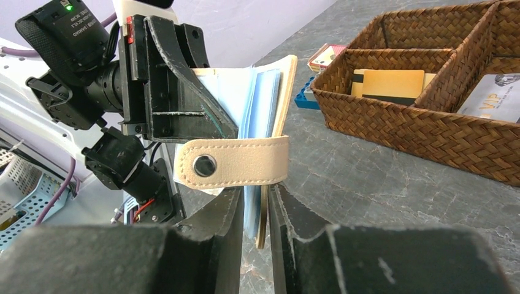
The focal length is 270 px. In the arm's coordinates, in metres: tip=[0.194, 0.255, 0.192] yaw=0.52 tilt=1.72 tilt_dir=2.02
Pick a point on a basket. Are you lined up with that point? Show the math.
Basket: pixel (471, 143)
Spot straight below the gripper: (342, 289)
Offset right in the image ≈ 0.155 m
Offset up in the image ≈ 0.084 m
Image right, in the arm's axes = (cos(yaw), sin(yaw)) = (cos(0.52), sin(0.52)) = (0.868, 0.497)
Image up, in the arm's axes = (-sin(yaw), cos(yaw)) = (-0.497, 0.868)
Move = offset right × image right + offset up × image up = 0.155 × (0.868, 0.497) + 0.084 × (-0.497, 0.868) = (0.093, 0.150) m
Goal = tip + move = (0.194, 0.255) + (0.093, 0.150) = (0.287, 0.405) m
Length of the move = √(0.093² + 0.150²) = 0.176 m
Lined up (within 0.02 m)? 0.176 ≥ 0.02, so no
